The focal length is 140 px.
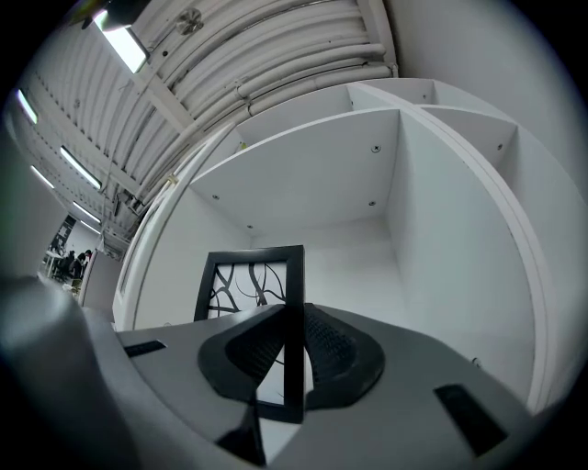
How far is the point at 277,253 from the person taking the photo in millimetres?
133

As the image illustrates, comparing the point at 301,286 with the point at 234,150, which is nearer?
the point at 301,286

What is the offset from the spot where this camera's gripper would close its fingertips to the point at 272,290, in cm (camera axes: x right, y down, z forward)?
(-1.4, -0.2, 1.7)

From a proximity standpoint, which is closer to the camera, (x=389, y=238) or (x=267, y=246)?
(x=389, y=238)

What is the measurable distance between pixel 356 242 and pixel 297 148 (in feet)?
0.746

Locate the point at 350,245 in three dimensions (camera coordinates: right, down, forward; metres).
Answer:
(0.125, 0.022, 0.297)

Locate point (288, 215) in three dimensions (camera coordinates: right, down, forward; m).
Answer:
(-0.015, -0.047, 0.316)

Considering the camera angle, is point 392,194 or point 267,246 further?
point 267,246

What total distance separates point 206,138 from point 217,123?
0.159 metres

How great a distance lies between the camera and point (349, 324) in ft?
0.222

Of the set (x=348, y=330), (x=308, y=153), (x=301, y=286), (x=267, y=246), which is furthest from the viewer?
(x=267, y=246)

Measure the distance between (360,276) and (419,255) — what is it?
0.129 m

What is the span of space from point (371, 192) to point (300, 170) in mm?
139

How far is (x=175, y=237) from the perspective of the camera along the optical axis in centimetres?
20.8

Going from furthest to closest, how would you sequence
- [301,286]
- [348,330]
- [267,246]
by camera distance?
1. [267,246]
2. [301,286]
3. [348,330]

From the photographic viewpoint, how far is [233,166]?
20.4 cm

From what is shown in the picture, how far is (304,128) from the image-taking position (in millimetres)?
152

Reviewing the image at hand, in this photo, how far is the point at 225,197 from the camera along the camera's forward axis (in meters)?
0.271

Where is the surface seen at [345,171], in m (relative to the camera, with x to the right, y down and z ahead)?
(0.082, -0.103, 0.203)

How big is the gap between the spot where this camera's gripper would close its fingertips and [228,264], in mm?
75

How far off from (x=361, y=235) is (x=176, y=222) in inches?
15.00

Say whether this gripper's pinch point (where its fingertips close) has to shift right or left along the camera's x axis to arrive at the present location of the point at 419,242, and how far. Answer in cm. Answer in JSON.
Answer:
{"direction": "right", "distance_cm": 17.3}

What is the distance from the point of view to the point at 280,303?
0.118 meters

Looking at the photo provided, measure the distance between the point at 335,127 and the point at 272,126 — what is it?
0.343 metres

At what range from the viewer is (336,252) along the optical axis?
0.302 m

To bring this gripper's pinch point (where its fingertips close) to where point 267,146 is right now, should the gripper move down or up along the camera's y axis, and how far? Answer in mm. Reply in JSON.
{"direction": "up", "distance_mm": 180}

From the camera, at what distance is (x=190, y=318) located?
20.2cm
